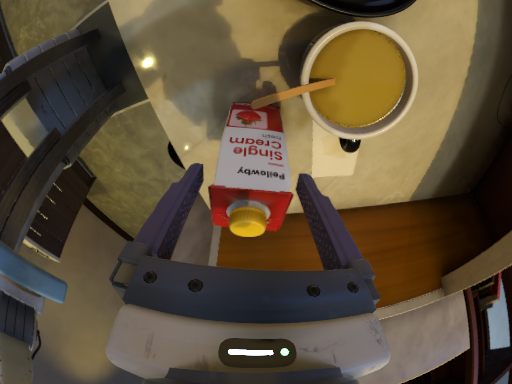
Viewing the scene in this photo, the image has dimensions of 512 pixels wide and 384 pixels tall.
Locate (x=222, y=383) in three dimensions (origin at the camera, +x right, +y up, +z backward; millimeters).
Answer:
(-6, -36, -25)

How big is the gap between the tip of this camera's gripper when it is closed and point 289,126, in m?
0.096

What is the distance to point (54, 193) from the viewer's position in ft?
3.311

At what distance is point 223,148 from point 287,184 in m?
0.056

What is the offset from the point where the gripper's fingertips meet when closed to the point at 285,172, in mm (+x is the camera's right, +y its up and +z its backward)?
(25, 1, 30)

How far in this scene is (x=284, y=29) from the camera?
13.6 centimetres

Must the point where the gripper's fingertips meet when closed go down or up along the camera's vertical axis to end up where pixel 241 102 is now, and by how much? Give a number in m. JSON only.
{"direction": "up", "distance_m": 0.083}

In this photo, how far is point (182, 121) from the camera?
0.717 feet

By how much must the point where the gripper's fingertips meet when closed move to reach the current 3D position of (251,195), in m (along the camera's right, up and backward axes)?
(0.001, -0.015, 0.038)

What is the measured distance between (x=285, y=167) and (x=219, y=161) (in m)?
0.048

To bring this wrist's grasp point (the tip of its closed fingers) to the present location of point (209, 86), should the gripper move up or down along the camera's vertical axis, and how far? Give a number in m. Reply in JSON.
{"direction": "up", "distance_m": 0.098}

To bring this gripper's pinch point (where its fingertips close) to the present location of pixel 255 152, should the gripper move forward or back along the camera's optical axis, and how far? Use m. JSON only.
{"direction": "back", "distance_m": 0.022}

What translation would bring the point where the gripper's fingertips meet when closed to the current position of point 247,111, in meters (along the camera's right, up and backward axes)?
(-0.004, 0.067, -0.017)

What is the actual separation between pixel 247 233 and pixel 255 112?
0.117 metres

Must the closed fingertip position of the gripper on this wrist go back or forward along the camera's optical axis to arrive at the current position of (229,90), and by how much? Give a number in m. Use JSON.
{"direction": "forward", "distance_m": 0.021}

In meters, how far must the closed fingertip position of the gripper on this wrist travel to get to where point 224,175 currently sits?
0.041

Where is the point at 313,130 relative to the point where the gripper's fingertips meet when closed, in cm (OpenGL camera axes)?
(7.4, 6.1, -5.6)

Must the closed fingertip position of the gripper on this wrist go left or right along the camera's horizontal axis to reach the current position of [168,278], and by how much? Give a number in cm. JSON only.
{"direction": "left", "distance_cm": 2.3}

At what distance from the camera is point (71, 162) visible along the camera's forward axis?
1.730 ft

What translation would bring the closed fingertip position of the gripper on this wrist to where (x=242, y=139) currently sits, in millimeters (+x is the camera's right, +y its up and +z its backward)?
(-6, 29, 13)
